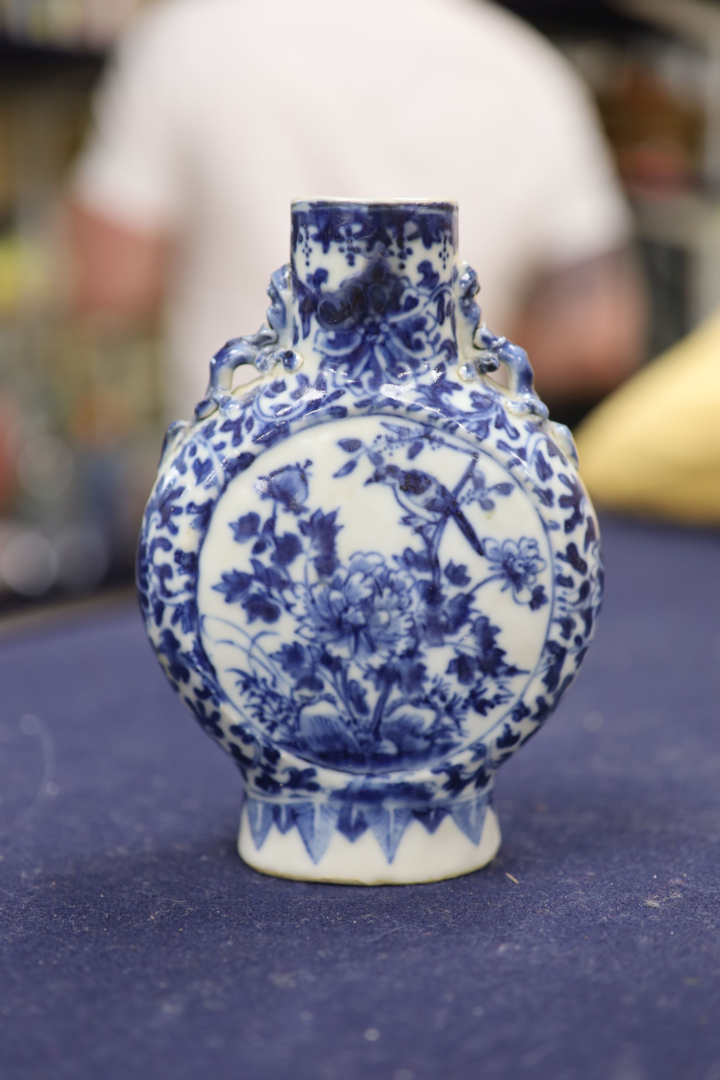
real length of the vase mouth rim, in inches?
1.7
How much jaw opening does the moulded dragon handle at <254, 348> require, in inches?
0.7
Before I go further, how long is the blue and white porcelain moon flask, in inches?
6.8
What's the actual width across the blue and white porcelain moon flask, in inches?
4.6
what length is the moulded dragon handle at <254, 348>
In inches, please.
1.8
